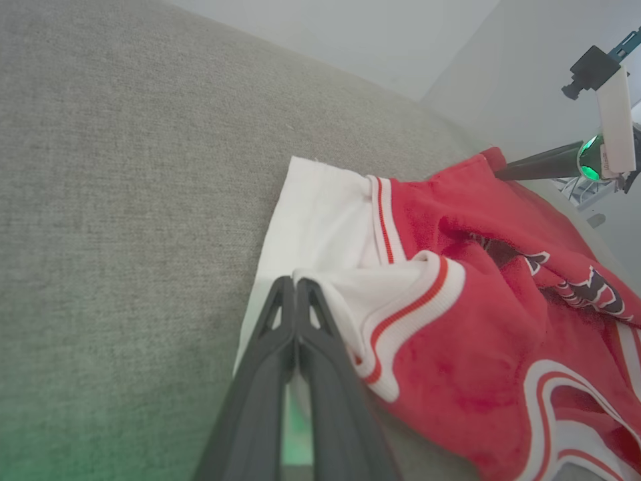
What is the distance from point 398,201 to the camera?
18.2 centimetres

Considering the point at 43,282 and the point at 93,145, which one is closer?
the point at 43,282

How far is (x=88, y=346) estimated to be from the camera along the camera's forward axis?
88 millimetres

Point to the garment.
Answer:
(475,320)

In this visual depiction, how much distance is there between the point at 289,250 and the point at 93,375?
7.6cm

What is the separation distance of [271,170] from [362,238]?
57 mm

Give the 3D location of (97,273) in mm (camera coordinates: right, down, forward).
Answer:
(-69, 10, 98)

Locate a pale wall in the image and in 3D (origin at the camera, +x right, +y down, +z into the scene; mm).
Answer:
[374, 33], at (92, -357, 560)

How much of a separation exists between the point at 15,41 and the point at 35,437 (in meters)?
0.165

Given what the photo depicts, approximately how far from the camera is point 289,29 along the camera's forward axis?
501 millimetres

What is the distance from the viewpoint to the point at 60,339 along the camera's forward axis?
0.085 metres

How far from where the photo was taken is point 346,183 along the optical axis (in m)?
0.175

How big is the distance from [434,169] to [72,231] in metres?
0.247

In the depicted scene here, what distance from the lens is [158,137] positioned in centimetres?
13.9

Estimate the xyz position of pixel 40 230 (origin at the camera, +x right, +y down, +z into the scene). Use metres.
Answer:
(-0.087, -0.003, 0.096)

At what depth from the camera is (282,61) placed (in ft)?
0.834

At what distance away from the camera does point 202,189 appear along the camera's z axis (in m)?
0.136

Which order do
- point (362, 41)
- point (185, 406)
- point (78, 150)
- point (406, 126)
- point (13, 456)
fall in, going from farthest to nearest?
point (362, 41), point (406, 126), point (78, 150), point (185, 406), point (13, 456)

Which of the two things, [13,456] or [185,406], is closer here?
[13,456]
